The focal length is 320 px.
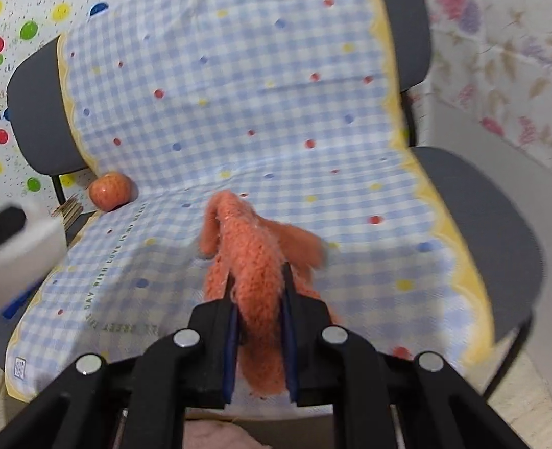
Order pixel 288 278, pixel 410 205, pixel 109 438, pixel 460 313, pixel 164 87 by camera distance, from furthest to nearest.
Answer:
pixel 164 87
pixel 410 205
pixel 460 313
pixel 288 278
pixel 109 438

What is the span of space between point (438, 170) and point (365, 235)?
16.3 cm

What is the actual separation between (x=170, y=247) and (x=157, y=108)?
23.8cm

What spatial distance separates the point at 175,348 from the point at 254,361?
1.59 inches

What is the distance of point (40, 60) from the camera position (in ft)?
1.421

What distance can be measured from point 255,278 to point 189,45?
448 mm

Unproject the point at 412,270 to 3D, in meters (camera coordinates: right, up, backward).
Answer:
(0.134, -0.047, -0.287)

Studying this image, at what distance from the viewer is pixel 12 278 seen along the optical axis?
0.127 metres

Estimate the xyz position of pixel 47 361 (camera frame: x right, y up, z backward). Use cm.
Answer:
(-26.9, -17.3, -27.9)

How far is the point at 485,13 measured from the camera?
0.398 m

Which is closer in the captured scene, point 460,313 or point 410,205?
point 460,313

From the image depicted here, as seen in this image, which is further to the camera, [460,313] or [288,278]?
[460,313]

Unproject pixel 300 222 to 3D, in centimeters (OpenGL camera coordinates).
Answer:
(2.9, 0.2, -38.4)

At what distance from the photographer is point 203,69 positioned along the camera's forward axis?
43.7 cm

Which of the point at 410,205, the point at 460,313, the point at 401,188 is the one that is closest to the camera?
the point at 460,313

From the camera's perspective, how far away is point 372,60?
423mm

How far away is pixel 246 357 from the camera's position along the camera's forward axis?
10.8cm

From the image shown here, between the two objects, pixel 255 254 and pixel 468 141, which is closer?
pixel 255 254

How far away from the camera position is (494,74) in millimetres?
461

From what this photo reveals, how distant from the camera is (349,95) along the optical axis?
461mm

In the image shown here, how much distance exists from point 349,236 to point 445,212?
12.1 cm

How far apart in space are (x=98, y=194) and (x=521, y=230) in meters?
0.641

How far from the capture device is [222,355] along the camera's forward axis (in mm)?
78
